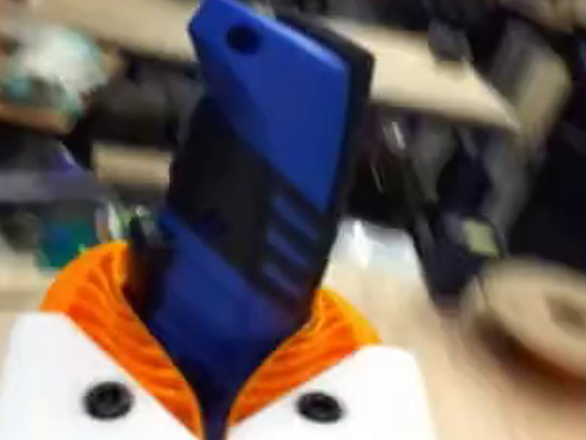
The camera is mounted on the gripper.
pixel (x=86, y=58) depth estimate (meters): 1.62
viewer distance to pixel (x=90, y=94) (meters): 1.59
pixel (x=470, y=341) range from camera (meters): 0.85
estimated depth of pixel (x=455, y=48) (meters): 2.63
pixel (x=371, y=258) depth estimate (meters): 1.06
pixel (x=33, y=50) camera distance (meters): 1.53
